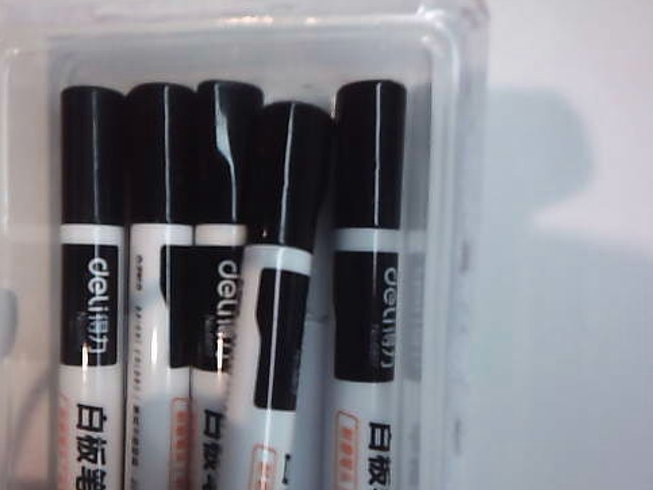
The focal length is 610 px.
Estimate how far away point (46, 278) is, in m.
0.158
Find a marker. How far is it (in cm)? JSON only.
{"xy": [371, 106], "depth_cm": 12.8}
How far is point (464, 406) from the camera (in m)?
0.141
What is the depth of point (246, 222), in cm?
13.4
